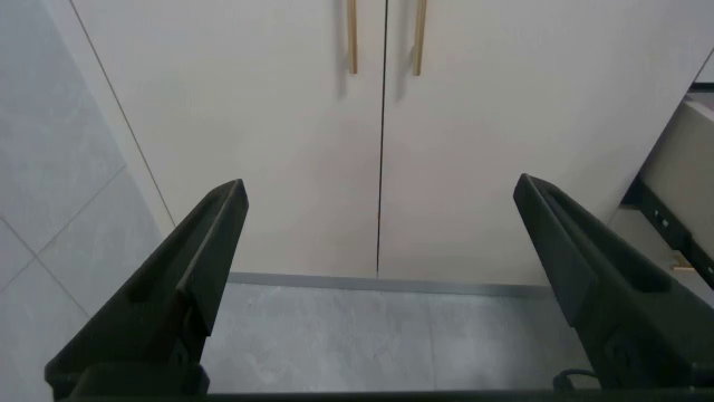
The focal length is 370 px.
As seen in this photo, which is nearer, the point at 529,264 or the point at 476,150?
the point at 476,150

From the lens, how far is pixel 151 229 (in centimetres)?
70.2

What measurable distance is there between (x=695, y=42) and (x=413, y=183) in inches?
16.03

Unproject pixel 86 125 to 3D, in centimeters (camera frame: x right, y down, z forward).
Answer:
(-39.4, -11.7, 53.2)

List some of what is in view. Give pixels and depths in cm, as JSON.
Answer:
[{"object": "double cabinet doors", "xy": [502, 145], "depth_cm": 56.8}]

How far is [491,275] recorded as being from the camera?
2.618 feet

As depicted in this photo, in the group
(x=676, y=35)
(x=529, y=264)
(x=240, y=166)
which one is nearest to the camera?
(x=676, y=35)

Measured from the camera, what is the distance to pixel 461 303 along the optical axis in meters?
0.902

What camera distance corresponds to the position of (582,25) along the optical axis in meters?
0.445

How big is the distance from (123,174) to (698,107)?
2.891 ft

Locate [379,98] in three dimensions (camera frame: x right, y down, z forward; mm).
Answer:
(36, -153, 526)

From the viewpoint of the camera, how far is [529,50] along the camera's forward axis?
0.469 meters

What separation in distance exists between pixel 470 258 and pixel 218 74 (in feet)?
1.904

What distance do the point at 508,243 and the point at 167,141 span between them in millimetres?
647

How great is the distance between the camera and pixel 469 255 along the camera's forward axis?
0.754 meters

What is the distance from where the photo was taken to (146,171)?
630mm

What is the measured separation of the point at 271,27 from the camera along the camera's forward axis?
0.465 meters

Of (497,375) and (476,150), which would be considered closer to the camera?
(476,150)
